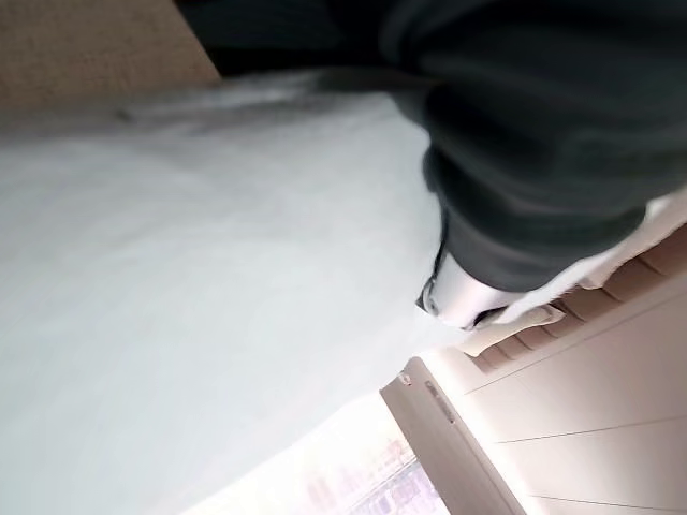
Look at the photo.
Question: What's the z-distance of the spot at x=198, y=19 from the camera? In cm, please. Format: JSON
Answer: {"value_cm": 13.3}

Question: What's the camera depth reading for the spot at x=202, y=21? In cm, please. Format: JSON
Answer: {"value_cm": 13.3}

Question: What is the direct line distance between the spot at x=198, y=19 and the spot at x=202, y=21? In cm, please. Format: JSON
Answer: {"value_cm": 0.2}

